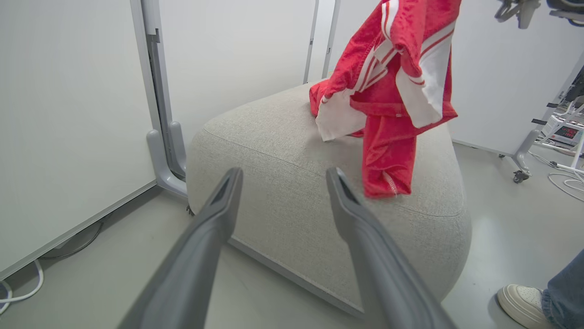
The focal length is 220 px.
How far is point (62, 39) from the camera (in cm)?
39.3
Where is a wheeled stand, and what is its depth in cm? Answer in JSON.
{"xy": [520, 165], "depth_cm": 113.2}
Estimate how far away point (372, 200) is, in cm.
32.8
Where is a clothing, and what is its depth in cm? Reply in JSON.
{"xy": [392, 91], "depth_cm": 28.7}
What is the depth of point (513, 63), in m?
1.03
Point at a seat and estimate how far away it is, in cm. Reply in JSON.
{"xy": [283, 151], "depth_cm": 39.8}
